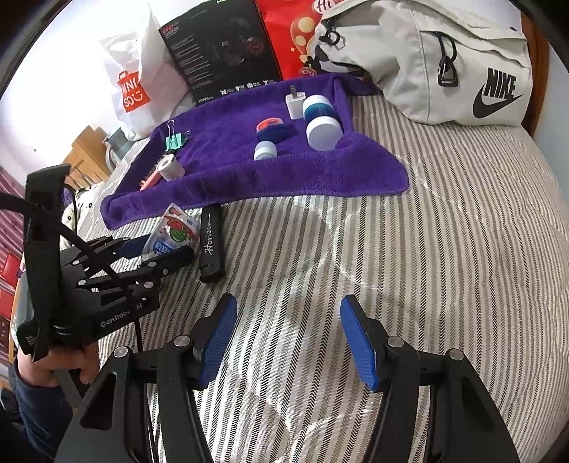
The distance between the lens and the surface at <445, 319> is 112 millimeters.
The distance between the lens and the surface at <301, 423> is 104 millimeters.
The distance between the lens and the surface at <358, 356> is 82 millimeters.
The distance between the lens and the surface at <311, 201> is 184 millimeters.
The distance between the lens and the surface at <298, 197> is 191 millimeters.
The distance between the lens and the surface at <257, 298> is 154 millimeters.
